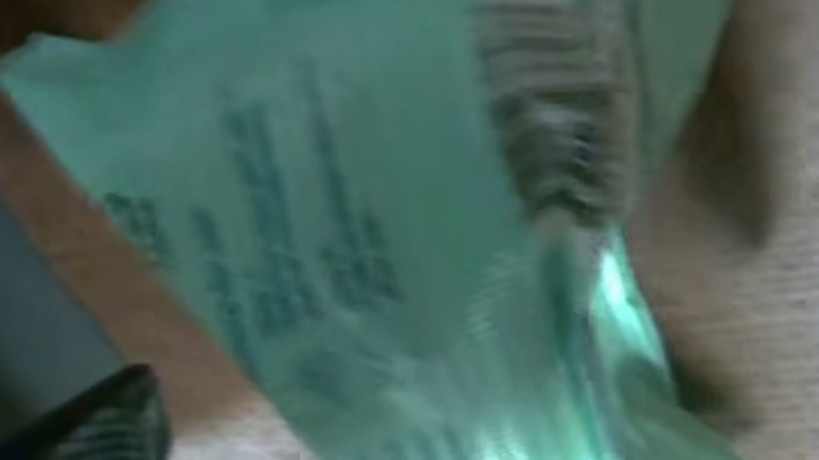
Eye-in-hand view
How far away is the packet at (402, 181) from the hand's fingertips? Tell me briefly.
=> The packet at (402, 181) is located 43 millimeters from the end effector's fingertips.
